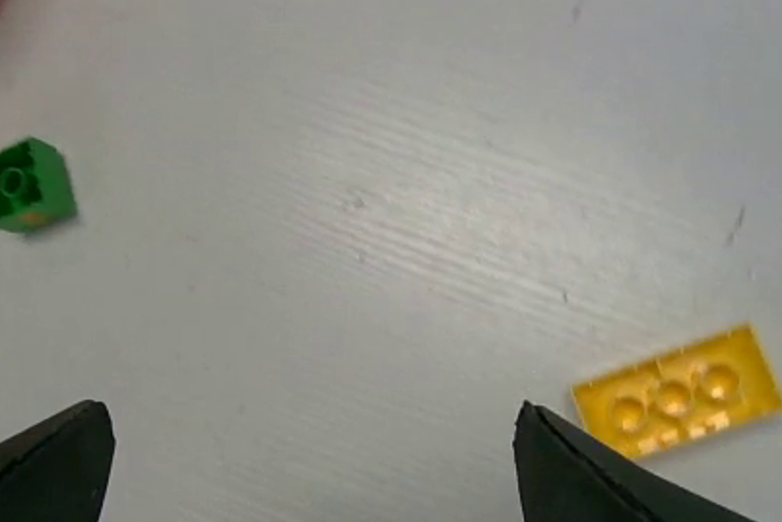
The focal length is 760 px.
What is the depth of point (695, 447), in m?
0.274
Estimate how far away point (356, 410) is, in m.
0.310
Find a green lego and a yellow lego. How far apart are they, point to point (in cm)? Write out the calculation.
Green lego: at (26, 185), depth ~ 33.4 cm
Yellow lego: at (682, 394), depth ~ 25.7 cm
Offset in the image plane ~ 26.9 cm
Depth offset = 33.4 - 25.7 = 7.7 cm
Straight-line distance = sqrt(offset in the image plane**2 + depth offset**2) = sqrt(26.9**2 + 7.7**2) = 28.0 cm
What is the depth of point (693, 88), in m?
0.281
